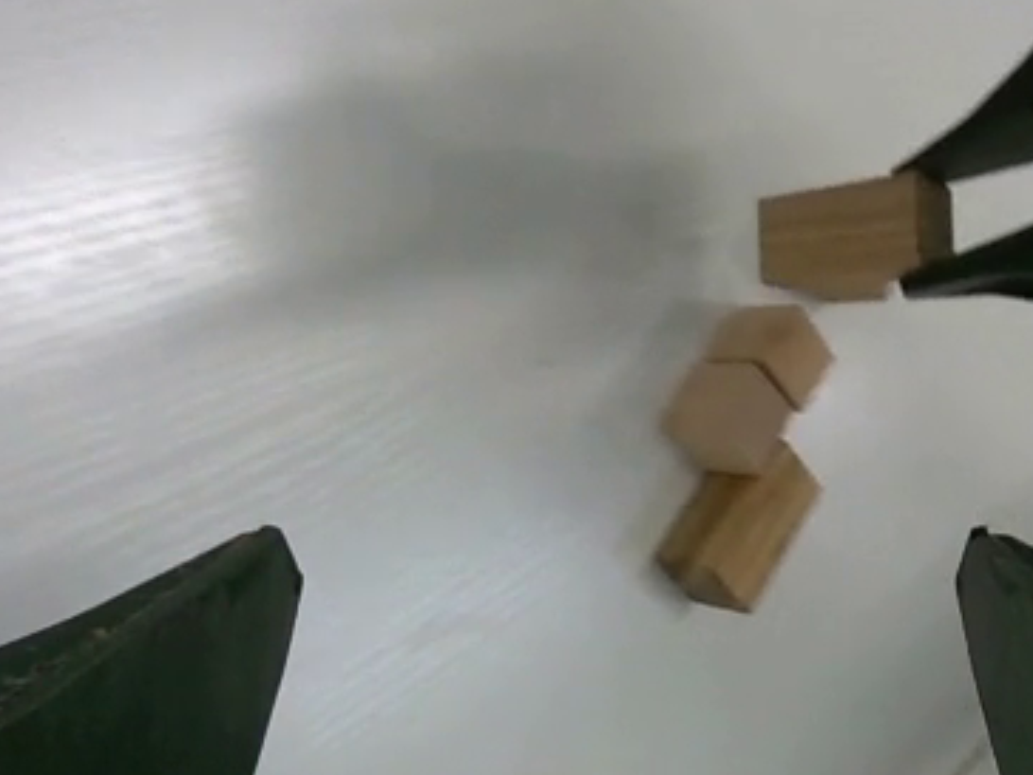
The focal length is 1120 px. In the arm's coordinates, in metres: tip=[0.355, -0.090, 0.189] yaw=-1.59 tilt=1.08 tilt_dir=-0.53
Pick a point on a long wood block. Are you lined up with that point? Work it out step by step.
Long wood block: at (727, 543)
Going straight down, the gripper lands at: (162, 498)
Gap right in the image ≈ 0.186 m
Gap up in the image ≈ -0.024 m
Image right, in the arm's axes = (cos(yaw), sin(yaw)) = (cos(-1.59), sin(-1.59)) = (-0.019, -1.000)
Image up, in the arm's axes = (-sin(yaw), cos(yaw)) = (1.000, -0.019)
Move = gap right × image right + gap up × image up = 0.186 × (-0.019, -1.000) + (-0.024) × (1.000, -0.019) = (-0.028, -0.186) m
Target = tip + move = (0.355, -0.090) + (-0.028, -0.186) = (0.327, -0.276) m
Distance to move = √((-0.028)² + (-0.186)²) = 0.188 m
Lined up (within 0.02 m)? 0.188 ≥ 0.02, so no
